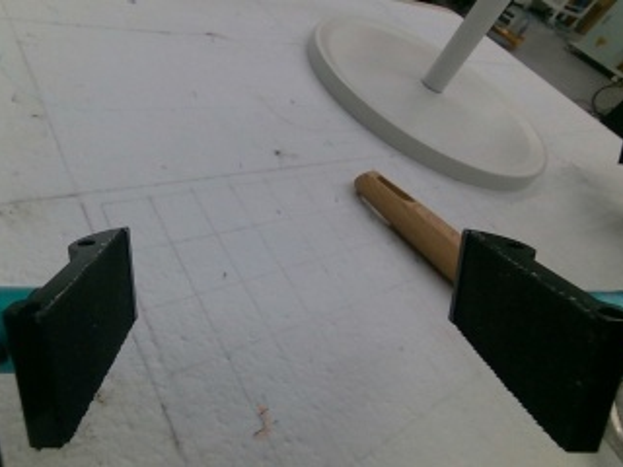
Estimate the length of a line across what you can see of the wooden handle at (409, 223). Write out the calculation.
Physical span ≈ 1.8 cm
Edges: (400, 234), (425, 207)
Span in pixels = sqrt((425 - 400)^2 + (234 - 207)^2) = 37 px
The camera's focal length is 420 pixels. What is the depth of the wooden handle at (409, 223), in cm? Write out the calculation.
Distance from the camera = focal length * physical span / span in pixels = 420 * 1.8 / 37 = 20.4 cm
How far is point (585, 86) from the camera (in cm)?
326.7
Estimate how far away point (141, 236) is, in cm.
16.2
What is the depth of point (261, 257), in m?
0.176
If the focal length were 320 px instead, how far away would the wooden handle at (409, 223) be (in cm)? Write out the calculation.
Distance from the camera = focal length * physical span / span in pixels = 320 * 1.8 / 37 = 15.6 cm
